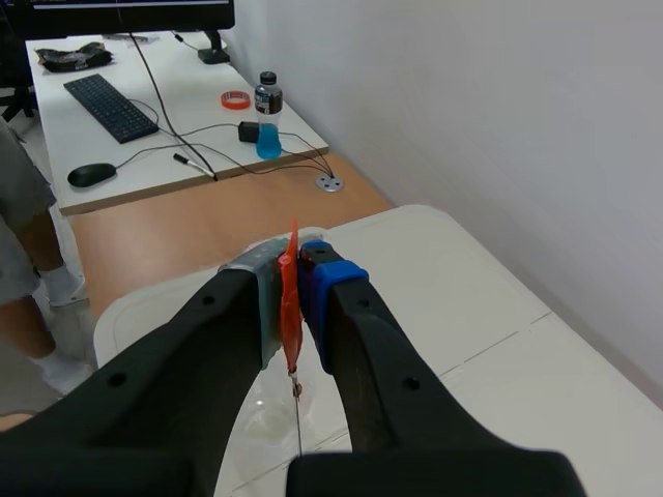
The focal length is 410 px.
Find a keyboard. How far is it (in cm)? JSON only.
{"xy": [102, 100], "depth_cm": 119.9}
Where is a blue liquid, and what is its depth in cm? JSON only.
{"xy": [267, 147], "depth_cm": 110.8}
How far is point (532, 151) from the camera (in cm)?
66.9
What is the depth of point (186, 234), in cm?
88.9
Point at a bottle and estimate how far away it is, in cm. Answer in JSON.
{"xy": [267, 93], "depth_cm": 97.8}
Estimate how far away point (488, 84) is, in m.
0.698
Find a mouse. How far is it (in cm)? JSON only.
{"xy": [84, 176], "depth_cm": 94.1}
